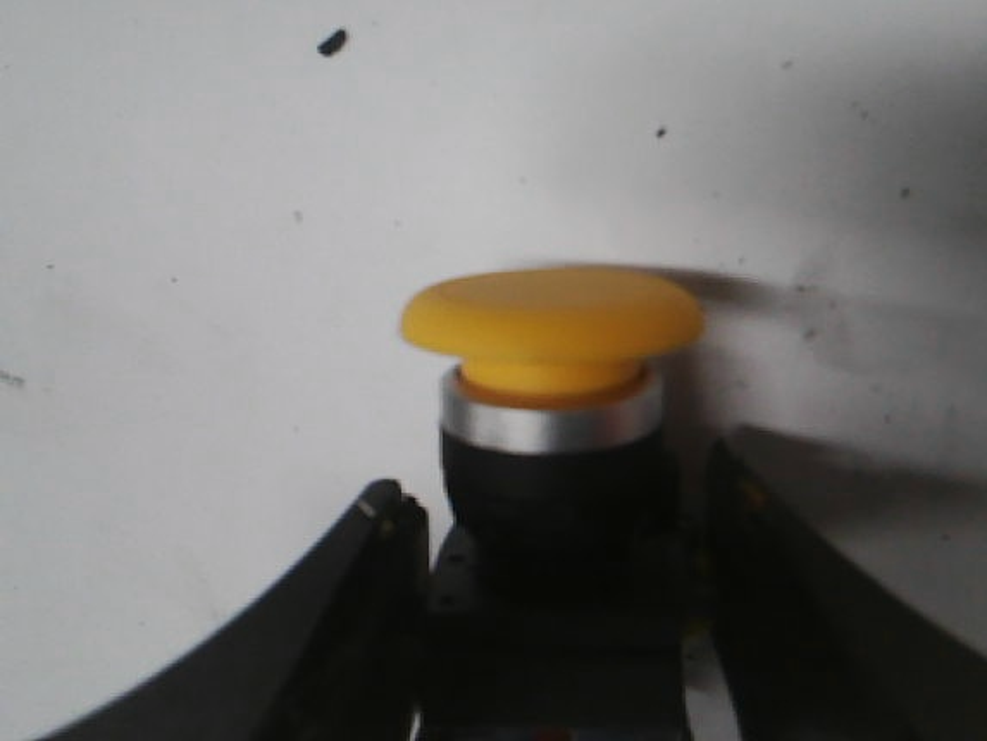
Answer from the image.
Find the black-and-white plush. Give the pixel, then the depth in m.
I can't answer that: there isn't a black-and-white plush in the photo.

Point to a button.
(552,328)

